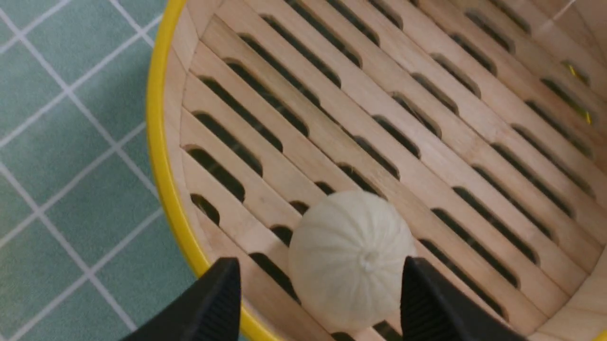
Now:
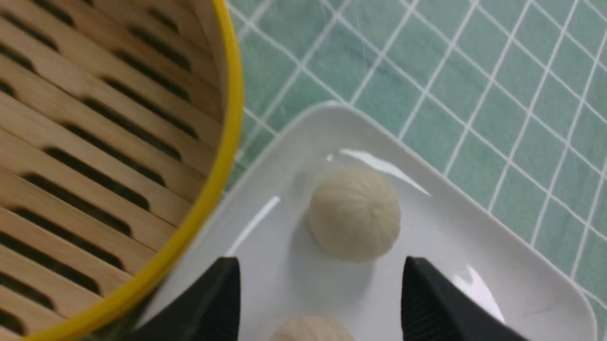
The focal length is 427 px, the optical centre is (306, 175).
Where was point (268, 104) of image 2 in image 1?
out of view
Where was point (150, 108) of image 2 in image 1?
[550, 161]
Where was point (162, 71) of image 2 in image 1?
[569, 126]
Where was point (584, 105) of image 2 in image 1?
out of view
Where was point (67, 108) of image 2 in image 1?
[480, 153]
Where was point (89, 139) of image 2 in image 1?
[493, 183]
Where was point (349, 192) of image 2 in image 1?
out of view
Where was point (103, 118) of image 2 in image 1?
[510, 166]
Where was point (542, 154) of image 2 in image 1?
out of view
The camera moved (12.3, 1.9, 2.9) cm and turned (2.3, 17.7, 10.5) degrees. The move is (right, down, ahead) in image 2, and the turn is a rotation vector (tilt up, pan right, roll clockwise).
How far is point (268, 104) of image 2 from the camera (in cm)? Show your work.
Match in image 1: out of view, so can't triangulate
Estimated depth ≈ 26.2 cm
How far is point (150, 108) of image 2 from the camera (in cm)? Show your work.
Match in image 1: (550, 161)
Lens distortion: small
With the camera's turn undone = (550, 161) rotated by (-2.3, -17.7, -10.5) degrees = (393, 151)
Parallax in x = 393 - 150 = 243 px
Pixels from centre = 393 - 306 = 87 px
Depth = (focal length · move right - pixels from centre · move ahead) / parallax = (427 · 12.3 - 87 · 2.9) / 243 = (5252.1 - 252.3) / 243 = 4999.8 / 243 = 20.6 cm
